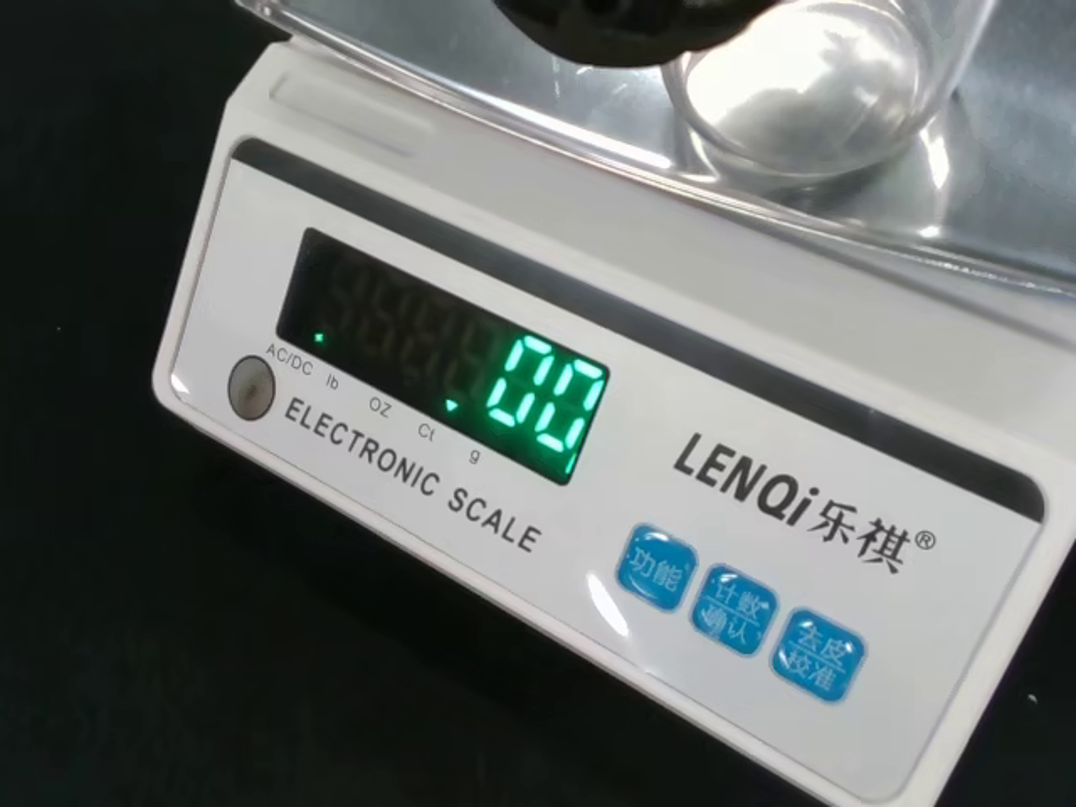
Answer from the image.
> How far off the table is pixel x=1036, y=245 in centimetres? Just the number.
5.5
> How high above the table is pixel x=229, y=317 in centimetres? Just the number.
3.1
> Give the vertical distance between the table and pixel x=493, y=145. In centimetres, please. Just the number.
5.4
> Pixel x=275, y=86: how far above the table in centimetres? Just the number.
5.2
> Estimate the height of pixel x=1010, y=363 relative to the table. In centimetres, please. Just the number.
5.3
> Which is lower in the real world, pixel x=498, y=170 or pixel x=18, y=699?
pixel x=18, y=699
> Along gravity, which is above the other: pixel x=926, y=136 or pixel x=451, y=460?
pixel x=926, y=136
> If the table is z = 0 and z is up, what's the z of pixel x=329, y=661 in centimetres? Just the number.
0.0
